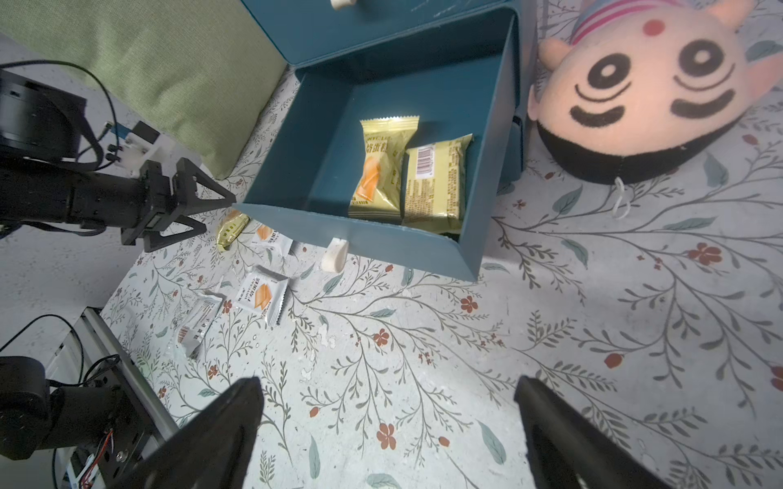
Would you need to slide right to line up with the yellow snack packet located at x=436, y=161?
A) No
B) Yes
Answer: B) Yes
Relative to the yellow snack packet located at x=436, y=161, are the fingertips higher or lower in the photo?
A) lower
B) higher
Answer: A) lower
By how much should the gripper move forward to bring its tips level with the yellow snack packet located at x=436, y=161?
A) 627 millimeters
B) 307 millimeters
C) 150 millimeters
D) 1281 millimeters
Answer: C) 150 millimeters
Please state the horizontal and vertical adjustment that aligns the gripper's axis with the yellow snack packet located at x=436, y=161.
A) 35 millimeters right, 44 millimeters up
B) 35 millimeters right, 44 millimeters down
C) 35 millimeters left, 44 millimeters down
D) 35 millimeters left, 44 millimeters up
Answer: A) 35 millimeters right, 44 millimeters up
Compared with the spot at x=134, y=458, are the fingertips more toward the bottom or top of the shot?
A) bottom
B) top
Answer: B) top
